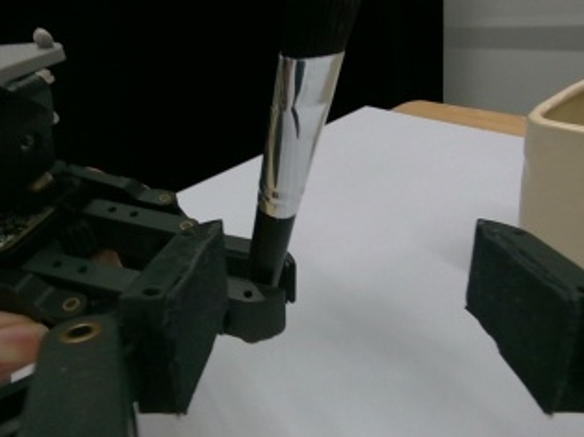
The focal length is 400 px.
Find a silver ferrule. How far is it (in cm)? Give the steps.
Pixel: (304, 86)
Edge pixels: (270, 125), (318, 137)
Span in the image = sqrt((318 - 270)**2 + (137 - 125)**2) = 49 px
Actual span ~ 1.2 cm
Depth = focal length * actual span / span in the image = 400 * 1.2 / 49 = 9.8 cm
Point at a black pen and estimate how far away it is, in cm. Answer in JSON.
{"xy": [327, 34], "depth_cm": 8.5}
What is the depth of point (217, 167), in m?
1.149
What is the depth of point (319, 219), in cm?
37.4
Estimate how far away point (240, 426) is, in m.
0.216
